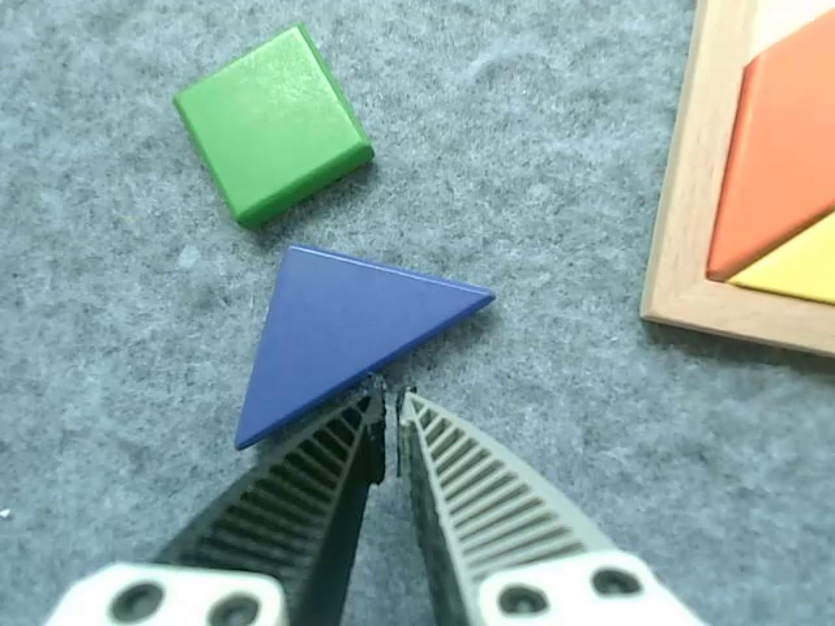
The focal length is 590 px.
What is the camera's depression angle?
Around 82°.
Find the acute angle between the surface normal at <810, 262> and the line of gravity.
Around 3°.
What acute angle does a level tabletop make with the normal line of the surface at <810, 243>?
Around 87°.
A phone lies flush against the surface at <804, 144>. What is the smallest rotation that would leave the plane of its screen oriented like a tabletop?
Around 7°.
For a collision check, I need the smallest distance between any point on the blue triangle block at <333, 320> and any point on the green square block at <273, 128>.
Around 0.01 m.
